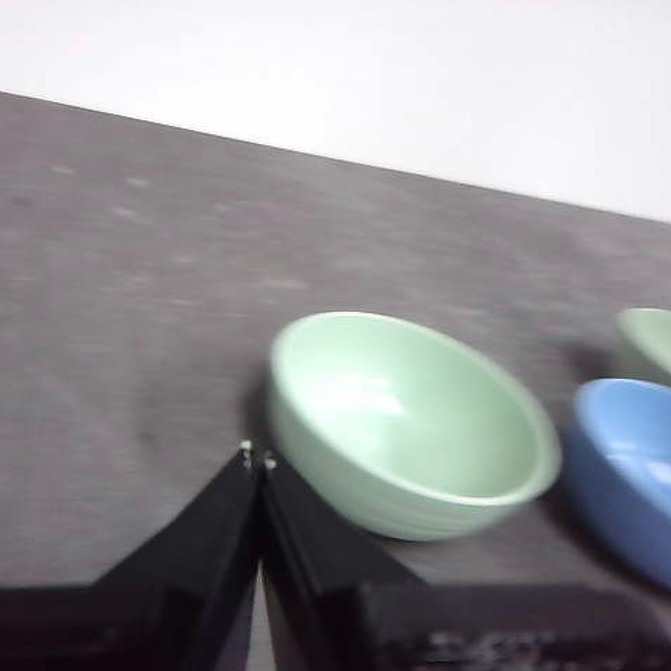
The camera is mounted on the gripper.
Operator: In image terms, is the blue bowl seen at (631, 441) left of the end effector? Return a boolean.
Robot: false
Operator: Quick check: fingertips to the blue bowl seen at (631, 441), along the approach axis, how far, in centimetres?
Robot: 23.2 cm
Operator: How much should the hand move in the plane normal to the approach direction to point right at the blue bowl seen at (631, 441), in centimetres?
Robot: right by 23.1 cm / down by 12.7 cm
